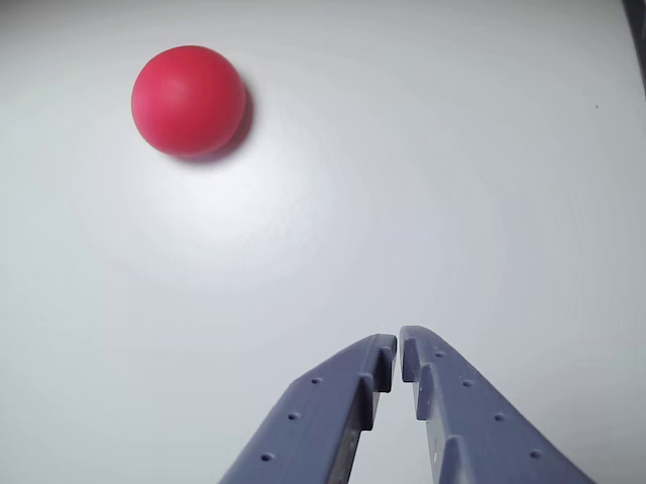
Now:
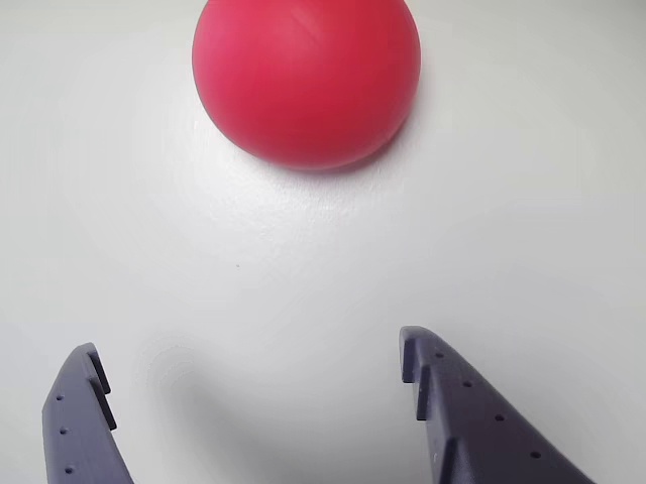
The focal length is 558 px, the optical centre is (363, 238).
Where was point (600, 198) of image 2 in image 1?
[380, 139]
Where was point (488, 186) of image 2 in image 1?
[305, 152]
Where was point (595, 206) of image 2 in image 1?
[377, 145]
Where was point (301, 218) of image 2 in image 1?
[207, 197]
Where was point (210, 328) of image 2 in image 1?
[171, 271]
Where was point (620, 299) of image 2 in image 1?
[412, 196]
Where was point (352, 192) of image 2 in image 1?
[231, 175]
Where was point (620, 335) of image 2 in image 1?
[420, 218]
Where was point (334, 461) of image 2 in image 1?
[257, 336]
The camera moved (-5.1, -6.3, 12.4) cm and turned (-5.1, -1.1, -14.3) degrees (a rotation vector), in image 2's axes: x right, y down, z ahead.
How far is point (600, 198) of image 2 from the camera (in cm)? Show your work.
Same point in image 1: (380, 139)
Lens distortion: too large to triangulate
Depth ≈ 17.7 cm
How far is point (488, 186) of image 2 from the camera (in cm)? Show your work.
Same point in image 1: (305, 152)
Lens distortion: small
With the camera's turn undone = (305, 152) rotated by (5.1, 1.1, 14.3) degrees = (344, 90)
Parallax in x = 344 - 488 = -144 px
Pixels from centre = 344 - 363 = -19 px
Depth = (focal length · move right - pixels from centre · move ahead) / parallax = (558 · (-5.1) - (-19) · 12.4) / (-144) = (-2845.8 - (-235.6)) / (-144) = -2610.2 / (-144) = 18.1 cm
